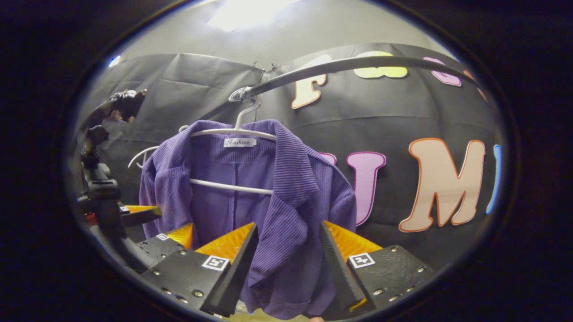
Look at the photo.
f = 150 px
point <271, 166> further than 30 cm from cam
Nope
For point <221, 166> and point <195, 88>, which is farther from the camera?
Point <195, 88>
Given point <225, 137> and point <299, 160>, return the one farther from the camera.
Point <225, 137>
camera distance: point <209, 79> less than point <173, 147>?
Nope
how far between point <221, 166> and point <225, 137>
A rough figure will do.
Approximately 5 cm
How distant is point <299, 160> from point <173, 147>? A rough figure will do.
Approximately 19 cm
